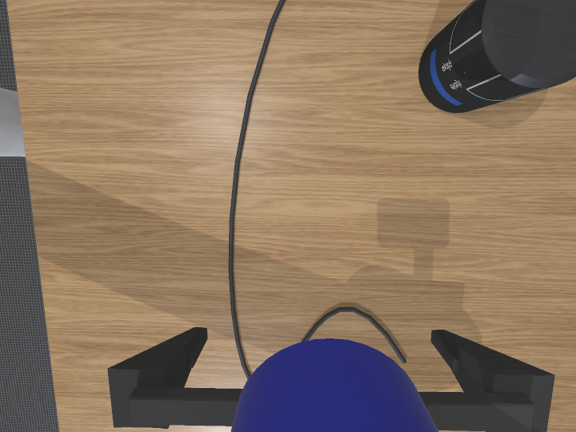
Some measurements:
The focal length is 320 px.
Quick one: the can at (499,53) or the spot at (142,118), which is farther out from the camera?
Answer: The spot at (142,118)
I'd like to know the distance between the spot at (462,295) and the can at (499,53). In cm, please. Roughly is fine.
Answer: Roughly 23 cm
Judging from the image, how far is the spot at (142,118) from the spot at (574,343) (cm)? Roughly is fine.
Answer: Roughly 49 cm
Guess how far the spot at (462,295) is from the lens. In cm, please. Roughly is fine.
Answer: Roughly 33 cm
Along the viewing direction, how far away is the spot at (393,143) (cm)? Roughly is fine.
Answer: Roughly 30 cm
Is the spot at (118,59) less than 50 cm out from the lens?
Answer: Yes
